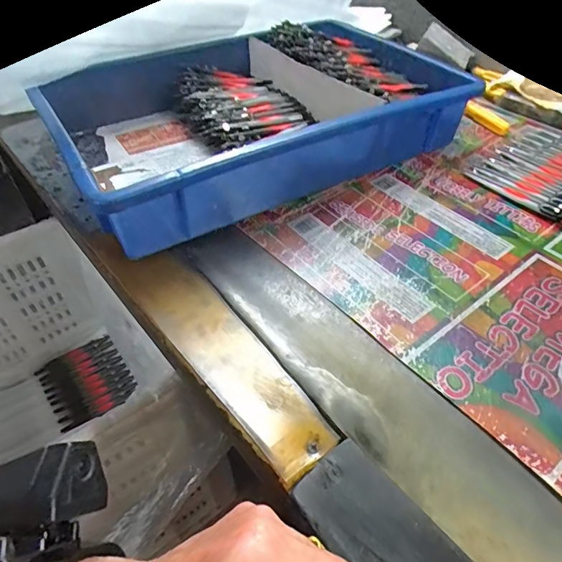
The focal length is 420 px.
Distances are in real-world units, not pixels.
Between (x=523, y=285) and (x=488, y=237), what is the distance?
6.2 centimetres

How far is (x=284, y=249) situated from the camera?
0.38 metres

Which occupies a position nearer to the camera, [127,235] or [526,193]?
[127,235]

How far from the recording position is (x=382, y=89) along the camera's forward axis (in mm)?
480

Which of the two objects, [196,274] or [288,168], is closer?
[196,274]

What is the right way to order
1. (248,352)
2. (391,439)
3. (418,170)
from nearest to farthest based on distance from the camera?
(391,439) < (248,352) < (418,170)

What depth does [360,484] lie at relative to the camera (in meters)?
0.23

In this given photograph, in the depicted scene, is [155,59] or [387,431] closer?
[387,431]

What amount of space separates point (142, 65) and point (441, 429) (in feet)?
1.53

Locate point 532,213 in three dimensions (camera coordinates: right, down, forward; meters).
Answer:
(0.245, -0.066, 0.411)

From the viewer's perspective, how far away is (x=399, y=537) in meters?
0.22

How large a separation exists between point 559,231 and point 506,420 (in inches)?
8.69

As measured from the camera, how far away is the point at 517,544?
0.22 meters

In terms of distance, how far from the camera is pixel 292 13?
0.57 meters

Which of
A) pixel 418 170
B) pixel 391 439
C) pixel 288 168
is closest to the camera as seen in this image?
pixel 391 439

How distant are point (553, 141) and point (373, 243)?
0.29 meters

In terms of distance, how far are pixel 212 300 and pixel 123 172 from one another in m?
0.20

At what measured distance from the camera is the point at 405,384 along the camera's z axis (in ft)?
0.94

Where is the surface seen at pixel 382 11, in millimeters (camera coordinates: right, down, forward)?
(167, -445, 698)

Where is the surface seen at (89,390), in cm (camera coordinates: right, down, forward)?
(-30.3, 17.3, 66.9)

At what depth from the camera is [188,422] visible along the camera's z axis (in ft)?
1.47

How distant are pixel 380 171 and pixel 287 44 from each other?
0.715 feet

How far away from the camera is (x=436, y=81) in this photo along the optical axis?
493 millimetres
